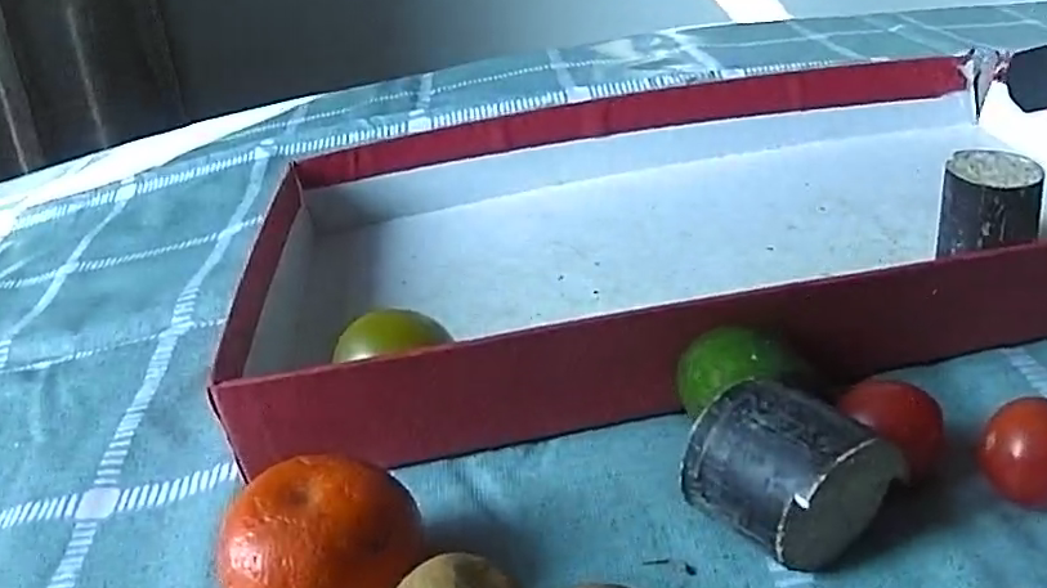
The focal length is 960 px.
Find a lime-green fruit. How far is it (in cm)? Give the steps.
Location: (734, 363)
Edges: (675, 380), (792, 349)
Span in pixels = sqrt((792 - 675)**2 + (380 - 349)**2) = 121 px
Physical span ~ 2.9 cm
Depth = focal length * physical span / span in pixels = 960 * 2.9 / 121 = 23.0 cm
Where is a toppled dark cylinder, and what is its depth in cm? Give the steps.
Location: (786, 477)
Edges: (700, 414), (868, 526)
Span in pixels = sqrt((868 - 700)**2 + (526 - 414)**2) = 202 px
Physical span ~ 4.3 cm
Depth = focal length * physical span / span in pixels = 960 * 4.3 / 202 = 20.4 cm
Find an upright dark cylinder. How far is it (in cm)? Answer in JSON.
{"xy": [992, 198], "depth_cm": 28.7}
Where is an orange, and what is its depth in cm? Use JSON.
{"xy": [316, 551], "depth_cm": 18.1}
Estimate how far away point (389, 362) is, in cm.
22.6
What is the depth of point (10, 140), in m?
0.864
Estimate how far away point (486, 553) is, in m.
0.217
